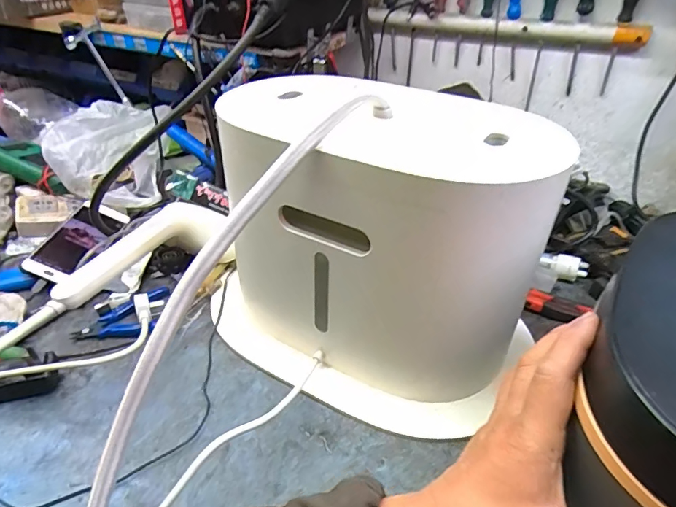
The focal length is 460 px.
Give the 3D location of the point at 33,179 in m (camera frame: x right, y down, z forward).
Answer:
(-0.519, -0.125, 0.775)

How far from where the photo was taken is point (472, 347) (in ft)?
1.415

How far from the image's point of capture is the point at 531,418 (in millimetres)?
267

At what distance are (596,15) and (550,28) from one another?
0.197ft

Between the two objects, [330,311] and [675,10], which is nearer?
[330,311]

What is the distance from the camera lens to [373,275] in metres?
0.414

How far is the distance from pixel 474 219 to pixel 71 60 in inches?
37.57

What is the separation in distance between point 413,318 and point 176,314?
21.2 centimetres

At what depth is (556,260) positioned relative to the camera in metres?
0.673

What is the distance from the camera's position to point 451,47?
79.8 cm

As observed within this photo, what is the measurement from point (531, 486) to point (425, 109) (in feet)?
1.173

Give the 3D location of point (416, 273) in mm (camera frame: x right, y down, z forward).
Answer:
(67, 19, 393)

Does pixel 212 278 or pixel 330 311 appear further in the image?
pixel 212 278

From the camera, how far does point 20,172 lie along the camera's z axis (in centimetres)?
78.6

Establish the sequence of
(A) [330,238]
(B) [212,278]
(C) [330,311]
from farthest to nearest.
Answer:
1. (B) [212,278]
2. (C) [330,311]
3. (A) [330,238]

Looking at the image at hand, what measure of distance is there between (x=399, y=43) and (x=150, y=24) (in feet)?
1.392

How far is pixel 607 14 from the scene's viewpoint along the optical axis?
2.195 feet

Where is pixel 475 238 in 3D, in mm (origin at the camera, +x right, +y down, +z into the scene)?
(108, -11, 362)

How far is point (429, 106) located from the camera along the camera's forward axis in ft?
1.581

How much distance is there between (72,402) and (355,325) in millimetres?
315

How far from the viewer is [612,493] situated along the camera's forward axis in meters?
0.240

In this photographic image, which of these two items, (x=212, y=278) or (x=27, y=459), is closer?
(x=27, y=459)

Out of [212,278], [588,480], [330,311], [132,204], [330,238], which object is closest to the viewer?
[588,480]
